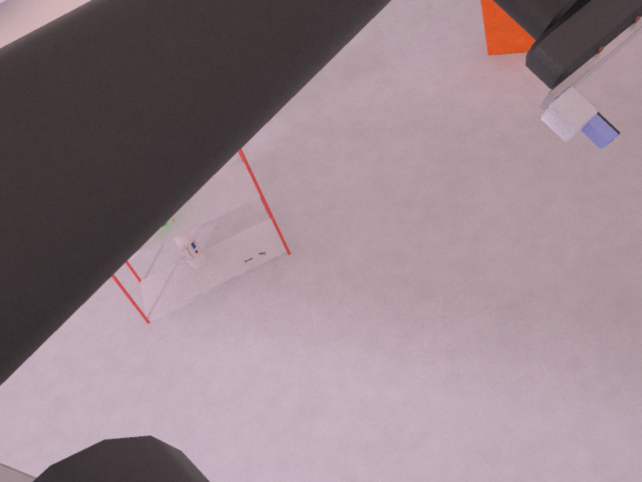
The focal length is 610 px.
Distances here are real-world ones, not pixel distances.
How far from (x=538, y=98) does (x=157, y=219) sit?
94.62 inches

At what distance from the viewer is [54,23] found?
19.5 cm

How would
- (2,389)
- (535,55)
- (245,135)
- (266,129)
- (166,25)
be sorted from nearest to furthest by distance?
(166,25)
(245,135)
(535,55)
(2,389)
(266,129)

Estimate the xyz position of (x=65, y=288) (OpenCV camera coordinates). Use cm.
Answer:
(-6.9, 1.3, 16.4)

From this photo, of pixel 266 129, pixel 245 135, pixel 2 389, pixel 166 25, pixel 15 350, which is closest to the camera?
pixel 15 350

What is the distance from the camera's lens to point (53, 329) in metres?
0.17

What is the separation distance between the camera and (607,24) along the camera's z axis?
0.39 meters

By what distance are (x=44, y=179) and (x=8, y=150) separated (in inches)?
0.42

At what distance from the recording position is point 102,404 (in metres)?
1.89

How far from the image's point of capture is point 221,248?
2.25 meters

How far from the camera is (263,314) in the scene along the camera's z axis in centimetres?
195.9

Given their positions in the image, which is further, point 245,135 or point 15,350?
point 245,135

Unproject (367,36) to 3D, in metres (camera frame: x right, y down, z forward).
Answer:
(0.250, -1.088, 3.238)

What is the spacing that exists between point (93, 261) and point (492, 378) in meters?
1.50

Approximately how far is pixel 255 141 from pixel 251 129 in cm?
259.7

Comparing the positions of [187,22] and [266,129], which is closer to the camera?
[187,22]

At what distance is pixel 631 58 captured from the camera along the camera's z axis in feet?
7.76

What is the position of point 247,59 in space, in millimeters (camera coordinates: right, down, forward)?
(-26, -65, 219)

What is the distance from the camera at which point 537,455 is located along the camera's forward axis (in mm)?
1368

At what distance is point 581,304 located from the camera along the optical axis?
1620mm

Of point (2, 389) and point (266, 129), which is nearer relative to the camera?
point (2, 389)

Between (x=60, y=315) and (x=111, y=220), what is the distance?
1.18 inches

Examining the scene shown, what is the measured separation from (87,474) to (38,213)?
12.3 cm
